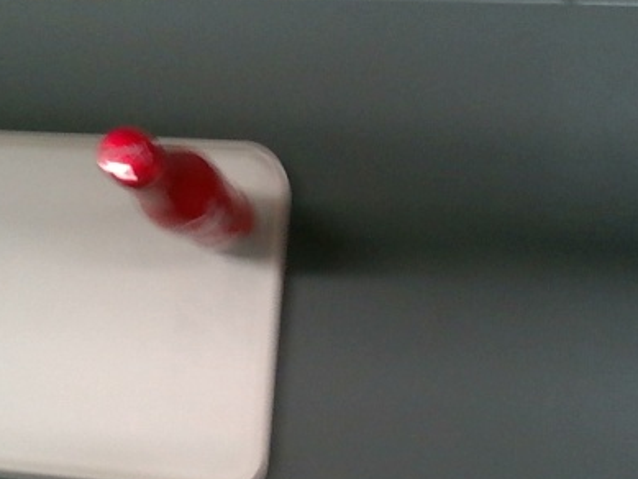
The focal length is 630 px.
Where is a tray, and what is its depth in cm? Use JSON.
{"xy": [27, 332], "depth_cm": 50.6}
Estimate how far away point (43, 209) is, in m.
0.509
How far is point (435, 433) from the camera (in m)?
0.476
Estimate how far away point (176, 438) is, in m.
0.491
